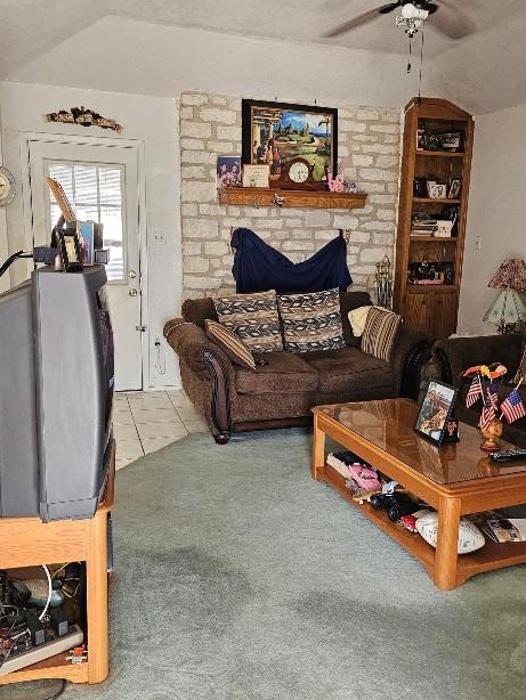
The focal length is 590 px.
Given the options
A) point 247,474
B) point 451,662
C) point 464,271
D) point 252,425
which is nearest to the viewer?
point 451,662

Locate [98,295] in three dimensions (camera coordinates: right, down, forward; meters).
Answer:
(-0.43, -0.14, 1.57)

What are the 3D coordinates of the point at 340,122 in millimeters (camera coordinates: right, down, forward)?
(663, -1945, 5001)

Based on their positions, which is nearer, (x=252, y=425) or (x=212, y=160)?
(x=252, y=425)

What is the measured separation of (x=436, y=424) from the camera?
8.59 ft

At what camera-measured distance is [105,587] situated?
5.45 feet

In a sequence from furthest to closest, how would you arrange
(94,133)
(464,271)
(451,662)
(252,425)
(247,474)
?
(464,271)
(94,133)
(252,425)
(247,474)
(451,662)

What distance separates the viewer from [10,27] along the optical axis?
3284 mm

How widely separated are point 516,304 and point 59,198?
3.57 meters

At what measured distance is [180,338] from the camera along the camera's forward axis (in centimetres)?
392

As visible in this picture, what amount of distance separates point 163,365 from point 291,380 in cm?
154

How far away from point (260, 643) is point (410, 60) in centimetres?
437

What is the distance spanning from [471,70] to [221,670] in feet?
14.7

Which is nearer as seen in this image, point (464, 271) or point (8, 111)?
point (8, 111)

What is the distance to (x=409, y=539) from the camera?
2.41 meters

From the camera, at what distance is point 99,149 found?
4566mm

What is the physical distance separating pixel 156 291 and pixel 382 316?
184 centimetres

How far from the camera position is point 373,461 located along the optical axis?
102 inches

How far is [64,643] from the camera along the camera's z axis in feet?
5.57

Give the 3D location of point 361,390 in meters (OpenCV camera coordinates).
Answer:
(0.67, 0.28, 4.04)

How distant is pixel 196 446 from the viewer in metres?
3.71

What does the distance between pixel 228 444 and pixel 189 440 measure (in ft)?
0.84
